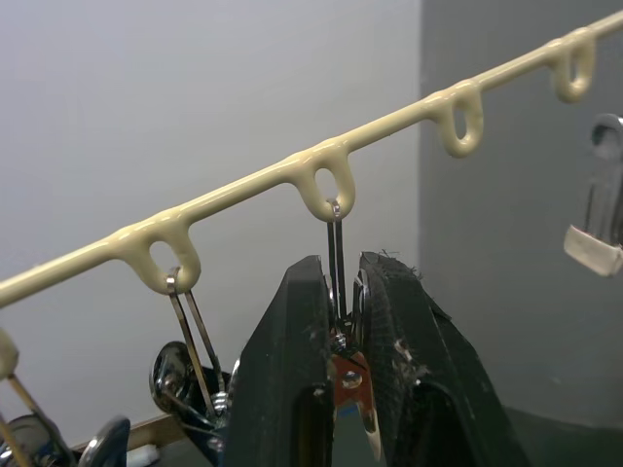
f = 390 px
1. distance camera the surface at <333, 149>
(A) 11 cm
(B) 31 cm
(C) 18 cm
(A)
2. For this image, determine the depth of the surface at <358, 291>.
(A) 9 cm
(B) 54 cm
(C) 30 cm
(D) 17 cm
(A)
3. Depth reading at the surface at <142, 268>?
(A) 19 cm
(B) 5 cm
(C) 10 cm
(C)
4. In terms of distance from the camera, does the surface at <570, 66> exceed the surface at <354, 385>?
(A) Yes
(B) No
(A)
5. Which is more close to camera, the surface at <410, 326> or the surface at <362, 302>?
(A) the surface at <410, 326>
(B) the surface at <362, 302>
(A)
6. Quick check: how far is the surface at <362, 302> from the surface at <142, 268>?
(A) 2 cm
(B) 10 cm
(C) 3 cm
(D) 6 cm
(D)
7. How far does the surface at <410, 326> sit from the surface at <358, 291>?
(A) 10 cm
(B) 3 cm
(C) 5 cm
(B)
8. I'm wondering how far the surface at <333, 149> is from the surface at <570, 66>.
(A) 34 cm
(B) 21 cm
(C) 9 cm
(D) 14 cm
(C)
